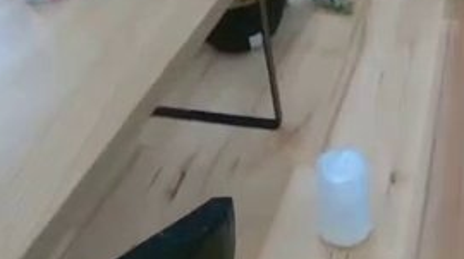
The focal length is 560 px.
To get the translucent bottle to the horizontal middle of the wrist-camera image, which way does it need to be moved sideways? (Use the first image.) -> left
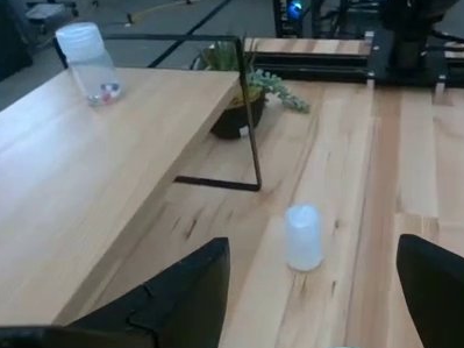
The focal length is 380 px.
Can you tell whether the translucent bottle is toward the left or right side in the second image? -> right
